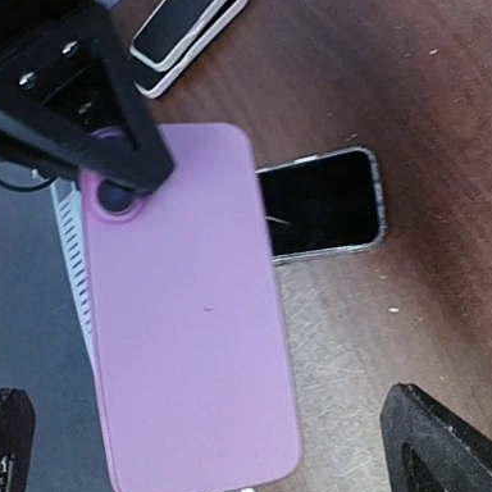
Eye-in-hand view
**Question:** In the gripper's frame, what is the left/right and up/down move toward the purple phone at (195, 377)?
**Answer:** Left 0.003 m, then down 0.031 m.

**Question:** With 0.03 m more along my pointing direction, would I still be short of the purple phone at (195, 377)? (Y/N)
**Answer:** Y.

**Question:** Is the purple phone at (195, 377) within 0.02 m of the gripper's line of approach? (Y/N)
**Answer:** N.

